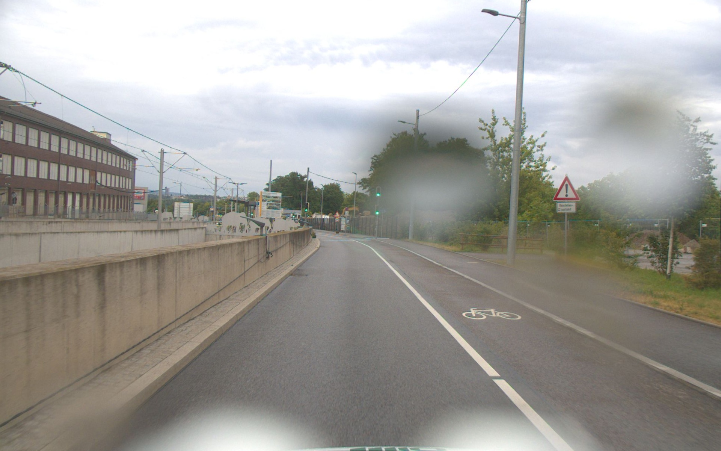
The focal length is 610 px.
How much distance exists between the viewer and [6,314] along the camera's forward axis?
3898 mm

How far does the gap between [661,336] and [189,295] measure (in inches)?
254

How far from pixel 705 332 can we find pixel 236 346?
6658 millimetres

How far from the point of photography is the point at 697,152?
54.8 ft

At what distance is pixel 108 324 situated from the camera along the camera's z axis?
547 centimetres

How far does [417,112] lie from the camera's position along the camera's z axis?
54.0m

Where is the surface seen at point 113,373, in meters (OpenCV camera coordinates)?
(-2.27, 1.29, 5.43)

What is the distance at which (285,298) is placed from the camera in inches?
472

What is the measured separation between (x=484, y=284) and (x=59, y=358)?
1192 centimetres

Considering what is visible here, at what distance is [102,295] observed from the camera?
212 inches

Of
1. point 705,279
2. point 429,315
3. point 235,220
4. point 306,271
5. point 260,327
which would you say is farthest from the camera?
point 235,220

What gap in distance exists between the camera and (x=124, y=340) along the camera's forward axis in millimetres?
5876

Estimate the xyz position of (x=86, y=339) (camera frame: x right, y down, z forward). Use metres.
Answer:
(-2.35, 0.94, 5.09)

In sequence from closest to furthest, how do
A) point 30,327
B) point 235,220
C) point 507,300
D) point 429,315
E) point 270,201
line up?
point 30,327 < point 429,315 < point 507,300 < point 235,220 < point 270,201

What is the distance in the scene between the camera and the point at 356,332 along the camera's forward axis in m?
8.48

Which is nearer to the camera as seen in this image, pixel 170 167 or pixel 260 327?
pixel 260 327

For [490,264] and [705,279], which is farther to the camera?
[490,264]

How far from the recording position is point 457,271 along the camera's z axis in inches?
746

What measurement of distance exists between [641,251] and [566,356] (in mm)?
14721

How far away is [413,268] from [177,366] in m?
14.6

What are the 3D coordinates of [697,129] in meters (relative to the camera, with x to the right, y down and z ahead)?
(9.17, -2.43, 16.81)

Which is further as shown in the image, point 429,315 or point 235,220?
point 235,220

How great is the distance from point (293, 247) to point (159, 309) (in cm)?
1658
